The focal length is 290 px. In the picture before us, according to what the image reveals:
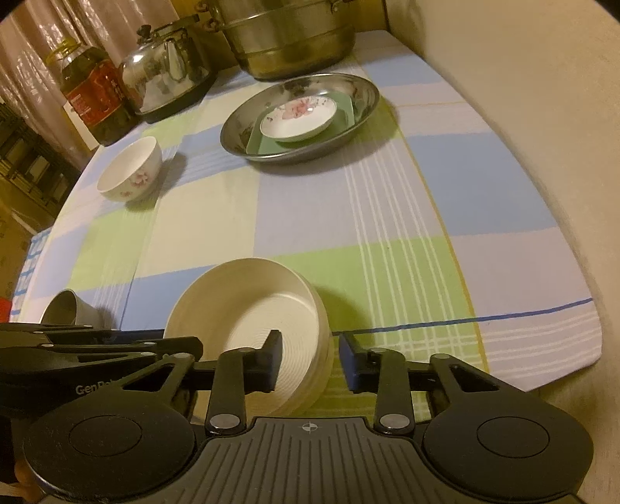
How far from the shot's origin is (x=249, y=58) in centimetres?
44.5

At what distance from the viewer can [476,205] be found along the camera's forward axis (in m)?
0.234

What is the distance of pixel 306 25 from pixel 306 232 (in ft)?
1.319

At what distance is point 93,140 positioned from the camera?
1.268 metres

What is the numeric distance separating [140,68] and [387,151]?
59.2 centimetres

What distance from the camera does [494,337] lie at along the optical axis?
17.5 centimetres

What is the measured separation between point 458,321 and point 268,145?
30.9cm

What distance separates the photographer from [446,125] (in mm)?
300

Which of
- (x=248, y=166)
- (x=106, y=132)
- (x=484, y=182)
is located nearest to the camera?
(x=484, y=182)

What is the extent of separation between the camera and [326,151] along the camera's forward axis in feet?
1.017

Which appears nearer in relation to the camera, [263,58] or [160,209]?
[160,209]

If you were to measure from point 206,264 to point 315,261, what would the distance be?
11.5 cm

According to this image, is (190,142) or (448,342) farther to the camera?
(190,142)

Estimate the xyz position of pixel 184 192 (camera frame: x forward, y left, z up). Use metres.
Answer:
(0.365, 0.171, 0.105)

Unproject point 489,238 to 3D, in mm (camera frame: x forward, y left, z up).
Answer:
(215, -157, 26)

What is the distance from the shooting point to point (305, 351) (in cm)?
19.8

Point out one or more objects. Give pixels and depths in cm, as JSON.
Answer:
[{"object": "worktop", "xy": [310, 202], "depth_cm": 28.8}, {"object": "steel plate", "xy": [233, 132], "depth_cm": 36.1}, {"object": "cream bowl", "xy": [248, 310], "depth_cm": 21.2}]

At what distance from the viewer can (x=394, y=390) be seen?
0.070 metres
